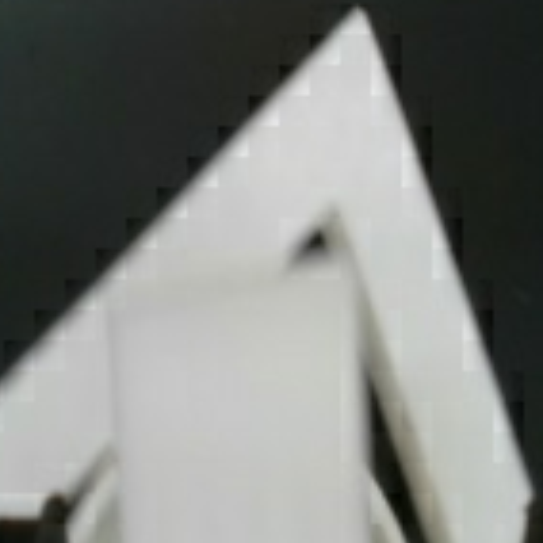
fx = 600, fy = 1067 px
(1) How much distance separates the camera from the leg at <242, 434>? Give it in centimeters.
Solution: 8.8 cm.
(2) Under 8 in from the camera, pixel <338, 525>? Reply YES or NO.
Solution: YES.
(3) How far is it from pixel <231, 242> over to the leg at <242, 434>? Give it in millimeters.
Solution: 58 mm.
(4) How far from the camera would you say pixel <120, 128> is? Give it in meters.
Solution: 0.167 m.
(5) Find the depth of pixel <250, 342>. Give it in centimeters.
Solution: 8.8 cm.
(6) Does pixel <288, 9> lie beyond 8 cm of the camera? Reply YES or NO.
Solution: YES.
